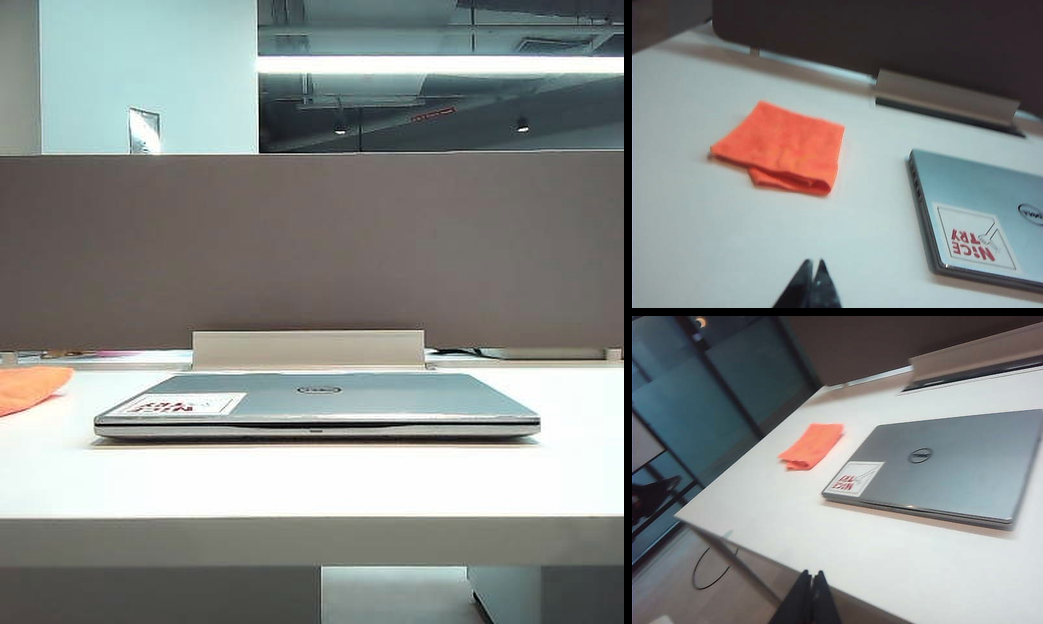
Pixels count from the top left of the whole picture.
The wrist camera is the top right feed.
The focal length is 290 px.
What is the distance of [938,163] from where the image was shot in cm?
47.0

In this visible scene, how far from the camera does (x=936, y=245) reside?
12.94 inches

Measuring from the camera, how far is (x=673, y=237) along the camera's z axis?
0.286 meters

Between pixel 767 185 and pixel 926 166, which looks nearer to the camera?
pixel 767 185

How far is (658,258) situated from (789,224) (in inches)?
4.95

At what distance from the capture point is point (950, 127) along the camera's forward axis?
65.4cm

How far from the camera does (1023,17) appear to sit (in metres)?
0.642

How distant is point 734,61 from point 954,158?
532 millimetres

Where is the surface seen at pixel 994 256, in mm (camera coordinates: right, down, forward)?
(171, 116, 331)

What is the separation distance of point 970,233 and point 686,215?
32.3 cm

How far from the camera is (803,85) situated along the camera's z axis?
66.8cm

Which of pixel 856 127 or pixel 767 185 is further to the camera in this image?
pixel 856 127

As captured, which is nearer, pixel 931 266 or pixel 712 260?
pixel 712 260

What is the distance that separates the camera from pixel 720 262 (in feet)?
0.906

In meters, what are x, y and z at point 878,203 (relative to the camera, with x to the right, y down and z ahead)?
(0.048, 0.065, 0.393)

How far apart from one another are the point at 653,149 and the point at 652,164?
0.104ft

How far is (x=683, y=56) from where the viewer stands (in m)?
0.645
